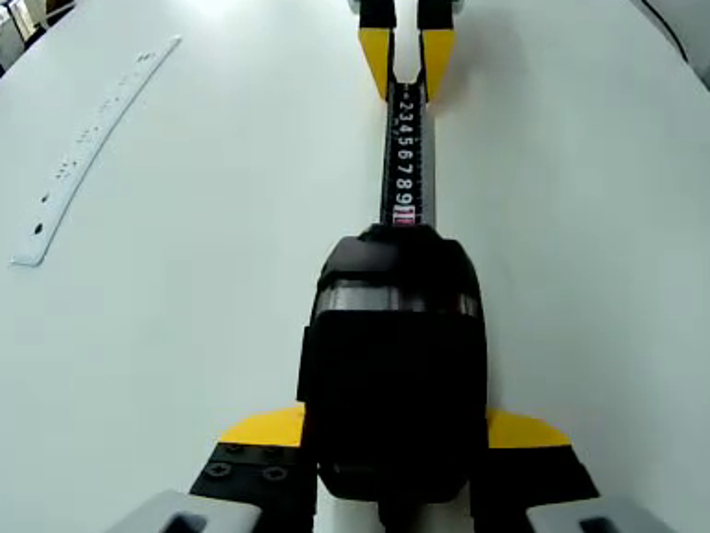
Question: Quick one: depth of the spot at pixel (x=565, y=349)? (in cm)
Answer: about 15.6cm

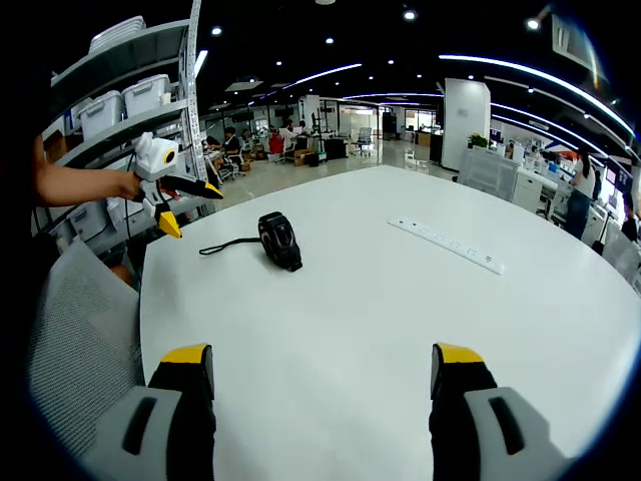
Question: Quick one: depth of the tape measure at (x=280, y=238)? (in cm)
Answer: about 34.7cm

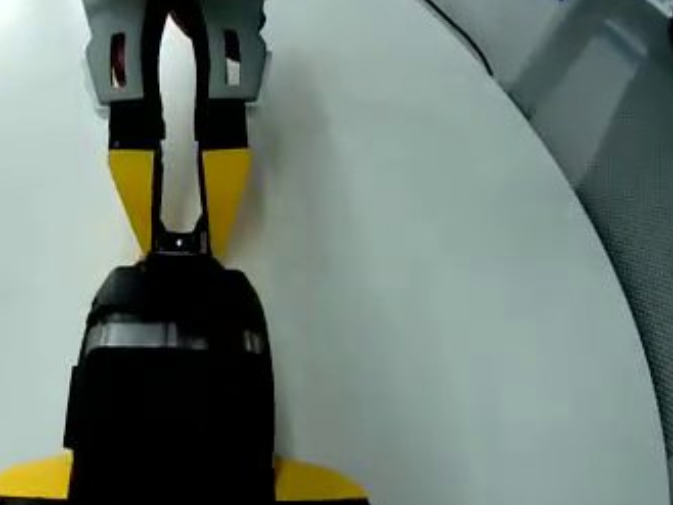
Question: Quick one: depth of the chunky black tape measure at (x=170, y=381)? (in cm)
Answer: about 7.8cm

